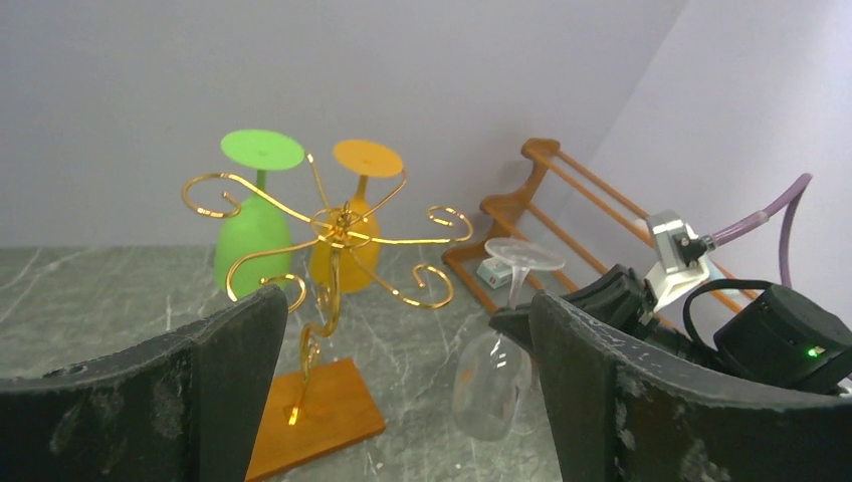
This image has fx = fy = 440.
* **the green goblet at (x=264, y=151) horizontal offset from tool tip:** Left by 149 millimeters.
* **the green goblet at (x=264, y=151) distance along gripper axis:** 246 millimeters.
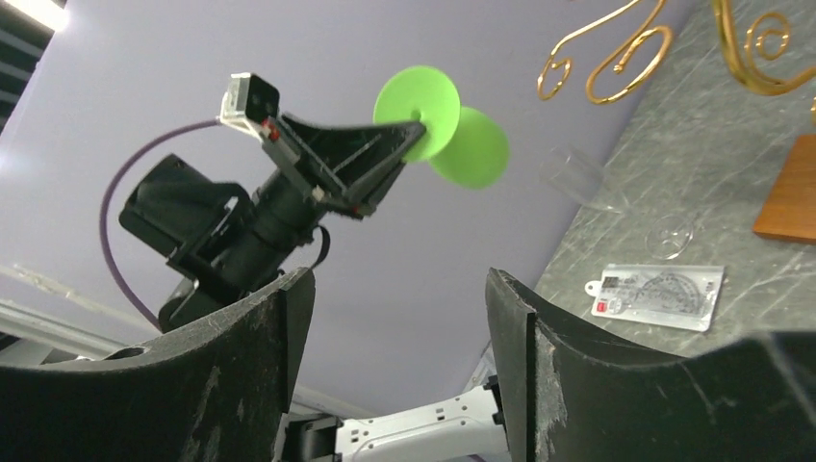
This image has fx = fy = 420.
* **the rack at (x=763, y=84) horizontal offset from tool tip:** Right by 255 millimeters.
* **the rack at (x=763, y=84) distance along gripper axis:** 190 millimeters.
